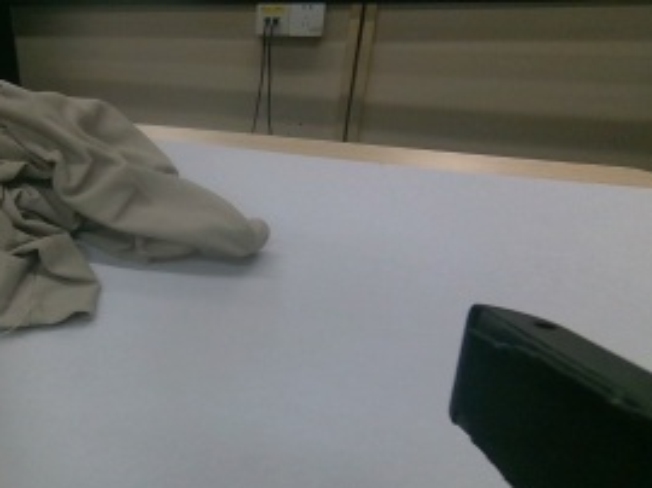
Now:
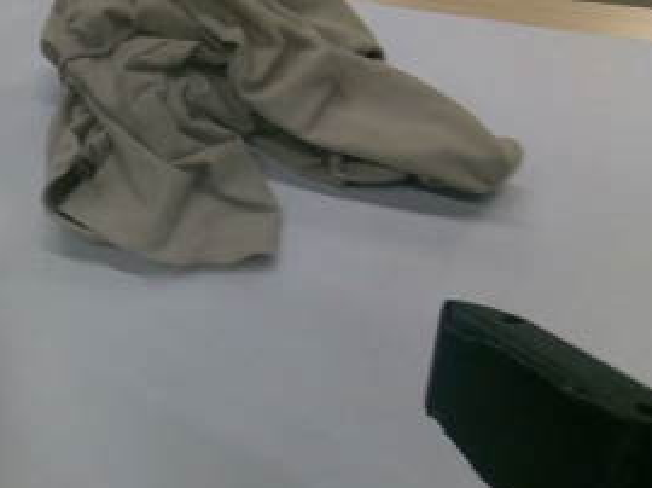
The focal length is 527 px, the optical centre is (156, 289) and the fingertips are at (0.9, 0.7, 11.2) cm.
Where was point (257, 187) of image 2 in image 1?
[80, 267]
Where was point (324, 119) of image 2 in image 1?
[128, 213]
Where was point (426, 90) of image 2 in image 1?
[199, 189]
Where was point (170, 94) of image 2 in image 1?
[5, 201]
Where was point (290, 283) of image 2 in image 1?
[107, 333]
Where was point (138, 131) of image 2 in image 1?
out of view
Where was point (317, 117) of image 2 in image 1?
[122, 211]
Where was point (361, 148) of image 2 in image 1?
[155, 230]
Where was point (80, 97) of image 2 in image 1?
out of view
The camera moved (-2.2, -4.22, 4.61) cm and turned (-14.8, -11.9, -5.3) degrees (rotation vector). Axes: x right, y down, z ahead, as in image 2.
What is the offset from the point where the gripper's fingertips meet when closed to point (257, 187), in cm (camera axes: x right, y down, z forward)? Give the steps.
In image 1: (80, 267)
Lens distortion: small
Without the rotation = (80, 267) rotated by (14.8, 11.9, 5.3) degrees = (198, 124)
Disparity in y = 124 - 187 = -63 px
Pixels from centre = 124 - 289 = -165 px
Depth = (focal length * move down - pixels from centre * move ahead) / disparity = (527 * (-4.22) - (-165) * 4.61) / (-63) = (-2223.94 - (-760.65)) / (-63) = -1463.29 / (-63) = 23.2 cm
Right of the camera = (x - centre x) * depth / focal length = (257 - 156) * 23.2 / 527 = 4.4 cm
Down from the camera = (y - centre y) * depth / focal length = (187 - 289) * 23.2 / 527 = -4.5 cm
From the fingertips = (right, down, depth) - fingertips = (4.4, -4.5, 23.2) - (0.9, 0.7, 11.2) = (3.5, -5.2, 12.0) cm
Between the fingers? no
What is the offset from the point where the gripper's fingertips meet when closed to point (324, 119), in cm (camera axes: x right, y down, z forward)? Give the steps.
In image 1: (128, 213)
Lens distortion: small
Without the rotation = (128, 213) rotated by (14.8, 11.9, 5.3) degrees = (255, 66)
Disparity in x = 255 - 324 = -69 px
Pixels from centre = 255 - 156 = 99 px
Depth = (focal length * move right - pixels from centre * move ahead) / disparity = (527 * (-2.2) - 99 * 4.61) / (-69) = (-1159.4 - 456.39) / (-69) = -1615.79 / (-69) = 23.4 cm
Right of the camera = (x - centre x) * depth / focal length = (324 - 156) * 23.4 / 527 = 7.5 cm
Down from the camera = (y - centre y) * depth / focal length = (119 - 289) * 23.4 / 527 = -7.5 cm
From the fingertips = (right, down, depth) - fingertips = (7.5, -7.5, 23.4) - (0.9, 0.7, 11.2) = (6.6, -8.2, 12.2) cm
Between the fingers? no
